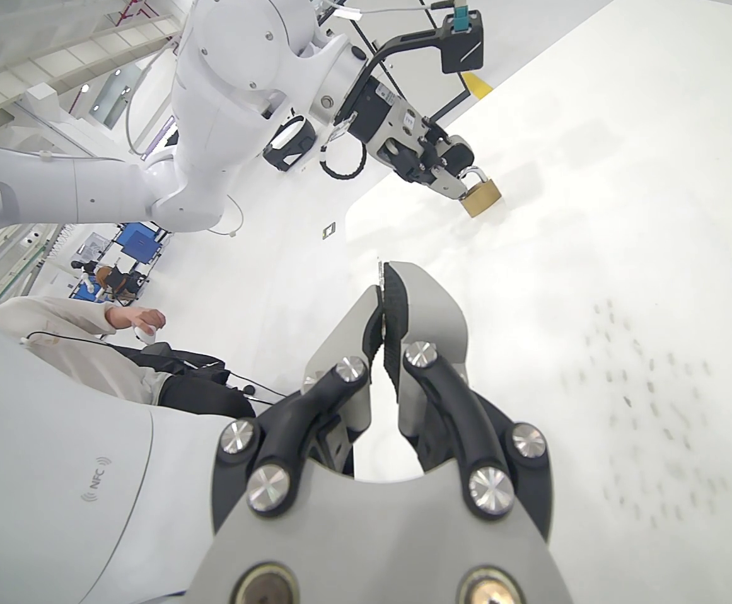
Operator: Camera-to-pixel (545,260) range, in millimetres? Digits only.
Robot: 277
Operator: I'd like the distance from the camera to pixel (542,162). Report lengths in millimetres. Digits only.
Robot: 334
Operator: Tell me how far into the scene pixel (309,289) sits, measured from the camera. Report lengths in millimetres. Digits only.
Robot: 1935
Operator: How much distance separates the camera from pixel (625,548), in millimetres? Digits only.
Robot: 162
